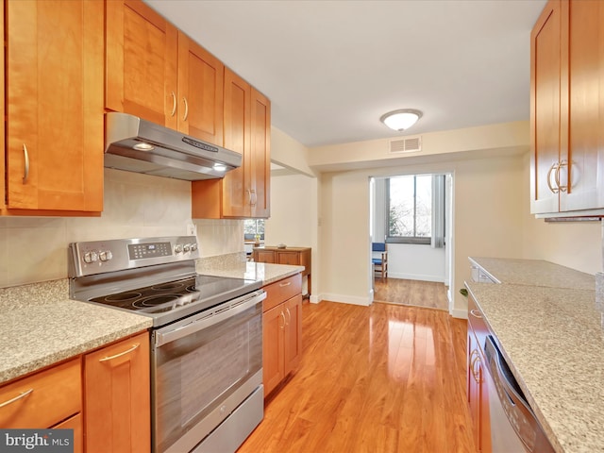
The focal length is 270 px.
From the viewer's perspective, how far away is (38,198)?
3.31ft

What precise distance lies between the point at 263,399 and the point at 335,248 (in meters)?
2.84

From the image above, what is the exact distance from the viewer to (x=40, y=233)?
1.27 metres

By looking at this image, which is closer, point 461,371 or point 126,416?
point 126,416

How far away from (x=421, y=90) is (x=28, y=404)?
279 cm

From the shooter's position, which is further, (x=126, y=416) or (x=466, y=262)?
(x=466, y=262)

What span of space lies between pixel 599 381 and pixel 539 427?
22 cm

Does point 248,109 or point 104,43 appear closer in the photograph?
point 104,43

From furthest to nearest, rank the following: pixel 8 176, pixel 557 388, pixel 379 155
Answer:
pixel 379 155
pixel 8 176
pixel 557 388

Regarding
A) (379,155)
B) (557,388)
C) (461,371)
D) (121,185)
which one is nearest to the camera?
(557,388)

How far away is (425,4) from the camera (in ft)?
4.50

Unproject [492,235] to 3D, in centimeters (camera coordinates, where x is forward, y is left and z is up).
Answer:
(351, -244, -11)

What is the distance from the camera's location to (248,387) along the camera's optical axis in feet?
5.30

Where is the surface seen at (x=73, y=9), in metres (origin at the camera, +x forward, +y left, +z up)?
(1.11, 0.92, 0.87)

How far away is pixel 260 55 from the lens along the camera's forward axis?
1804 mm

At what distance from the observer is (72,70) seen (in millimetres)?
1107

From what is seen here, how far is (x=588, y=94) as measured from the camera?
3.30ft

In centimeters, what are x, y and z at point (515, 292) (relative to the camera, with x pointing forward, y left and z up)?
(150, -117, -36)

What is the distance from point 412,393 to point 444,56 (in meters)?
2.38

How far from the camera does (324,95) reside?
2.35 m

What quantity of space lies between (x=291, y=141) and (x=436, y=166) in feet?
6.62

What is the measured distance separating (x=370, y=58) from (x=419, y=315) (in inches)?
127

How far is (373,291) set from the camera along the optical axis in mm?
4656
